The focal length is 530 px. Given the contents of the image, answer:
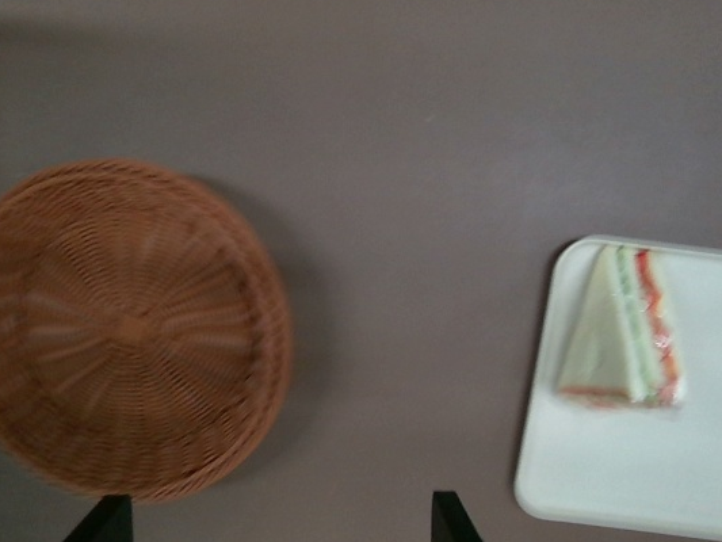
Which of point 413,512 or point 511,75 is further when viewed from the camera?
point 413,512

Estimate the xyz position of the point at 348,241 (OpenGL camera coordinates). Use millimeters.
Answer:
(-11, 26, -470)

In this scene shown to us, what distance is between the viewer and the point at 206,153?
464 millimetres

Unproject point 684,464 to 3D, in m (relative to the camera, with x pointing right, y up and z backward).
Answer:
(0.302, -0.180, -0.483)

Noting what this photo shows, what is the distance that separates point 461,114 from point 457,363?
0.725 feet

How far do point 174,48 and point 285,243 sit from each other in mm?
192

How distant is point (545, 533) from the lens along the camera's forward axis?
0.50 m

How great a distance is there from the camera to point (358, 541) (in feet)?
1.65

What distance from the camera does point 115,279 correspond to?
464 mm

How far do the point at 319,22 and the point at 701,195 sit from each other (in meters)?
0.36

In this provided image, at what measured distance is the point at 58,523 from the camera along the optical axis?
20.06 inches

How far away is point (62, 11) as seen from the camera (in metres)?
0.46

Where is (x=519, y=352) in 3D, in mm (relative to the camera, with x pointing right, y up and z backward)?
(145, -75, -479)

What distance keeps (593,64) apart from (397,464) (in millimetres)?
395

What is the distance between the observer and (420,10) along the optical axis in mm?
448

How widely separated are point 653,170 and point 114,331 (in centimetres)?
49.6

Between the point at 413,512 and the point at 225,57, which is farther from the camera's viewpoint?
the point at 413,512

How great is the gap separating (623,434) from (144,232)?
1.546 feet

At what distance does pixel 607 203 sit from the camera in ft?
1.51

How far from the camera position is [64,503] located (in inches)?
19.94

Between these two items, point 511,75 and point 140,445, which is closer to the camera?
point 511,75
